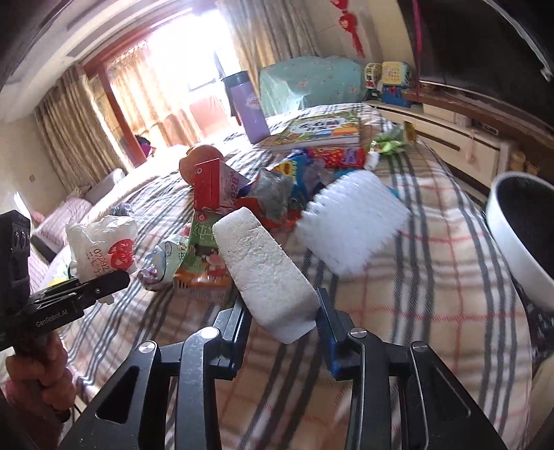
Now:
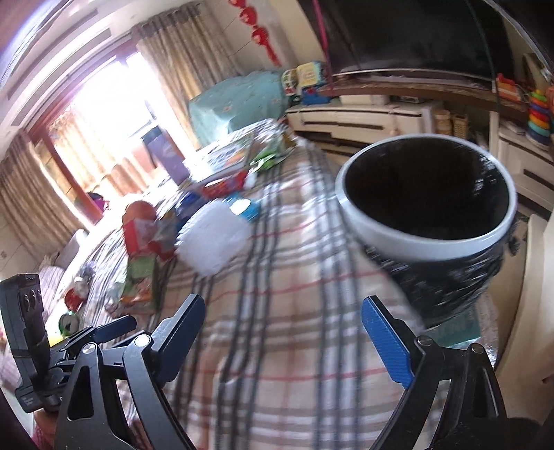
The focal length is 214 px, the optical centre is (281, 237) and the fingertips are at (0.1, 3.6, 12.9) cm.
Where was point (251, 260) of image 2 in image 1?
[404, 267]
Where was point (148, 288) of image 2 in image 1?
[223, 268]
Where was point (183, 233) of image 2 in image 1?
[322, 202]
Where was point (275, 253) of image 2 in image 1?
[431, 265]
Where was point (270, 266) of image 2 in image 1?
[432, 282]
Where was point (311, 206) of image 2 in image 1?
[460, 218]
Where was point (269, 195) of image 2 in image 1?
[405, 187]
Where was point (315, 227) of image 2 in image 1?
[475, 246]
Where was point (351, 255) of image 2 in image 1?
[513, 291]
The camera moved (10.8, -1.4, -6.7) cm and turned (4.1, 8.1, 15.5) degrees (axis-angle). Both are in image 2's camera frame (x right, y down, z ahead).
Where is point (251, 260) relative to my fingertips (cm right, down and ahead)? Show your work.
Match in image 1: (404, 267)
Lens distortion: too large to triangulate
Depth: about 22.0 cm
Right of the camera = (x - centre x) * depth / focal length = (251 - 281) * 22.0 / 214 = -3.1 cm
Down from the camera = (y - centre y) * depth / focal length = (260 - 237) * 22.0 / 214 = 2.4 cm
From the fingertips = (right, down, depth) - fingertips = (-3.1, 2.4, 22.0) - (0.1, 3.6, 12.9) = (-3.2, -1.2, 9.1) cm
Would closing now pinch that exact spot? no
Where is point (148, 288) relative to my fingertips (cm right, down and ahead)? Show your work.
Match in image 1: (223, 268)
Lens distortion: too large to triangulate
Depth: about 22.4 cm
Right of the camera: about -16.7 cm
Down from the camera: about 6.4 cm
From the fingertips = (right, down, depth) - fingertips = (-16.7, 6.4, 22.4) - (0.1, 3.6, 12.9) = (-16.8, 2.8, 9.5) cm
Would closing now pinch that exact spot? no
